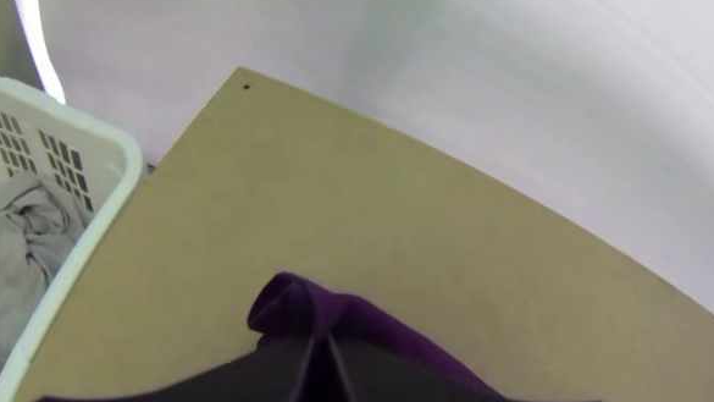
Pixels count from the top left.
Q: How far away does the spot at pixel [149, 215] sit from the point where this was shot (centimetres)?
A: 32.0 centimetres
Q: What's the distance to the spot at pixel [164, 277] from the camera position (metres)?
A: 0.296 metres
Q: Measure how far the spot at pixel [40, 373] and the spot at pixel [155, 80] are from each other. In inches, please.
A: 18.9 inches
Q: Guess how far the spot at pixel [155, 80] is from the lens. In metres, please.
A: 0.579 metres
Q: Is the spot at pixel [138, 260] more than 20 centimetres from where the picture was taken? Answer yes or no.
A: yes
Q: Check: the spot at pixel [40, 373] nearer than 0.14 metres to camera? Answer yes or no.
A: no
